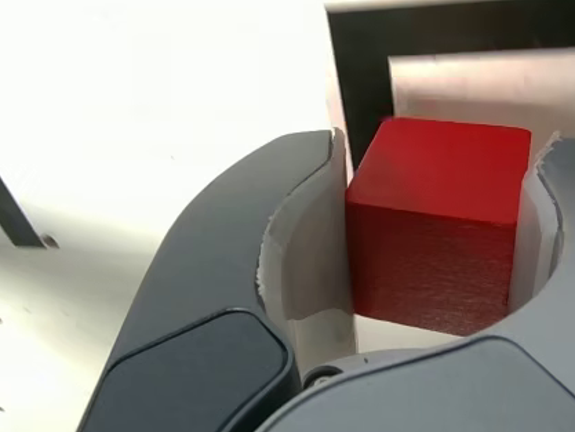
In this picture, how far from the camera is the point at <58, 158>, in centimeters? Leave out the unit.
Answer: 24.3
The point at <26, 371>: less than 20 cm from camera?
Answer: No.
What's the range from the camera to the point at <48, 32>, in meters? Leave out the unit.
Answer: 0.202
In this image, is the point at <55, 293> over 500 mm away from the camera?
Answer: No.
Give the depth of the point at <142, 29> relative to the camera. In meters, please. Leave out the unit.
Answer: 0.189
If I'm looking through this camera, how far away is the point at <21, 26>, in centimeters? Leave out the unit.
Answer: 20.4
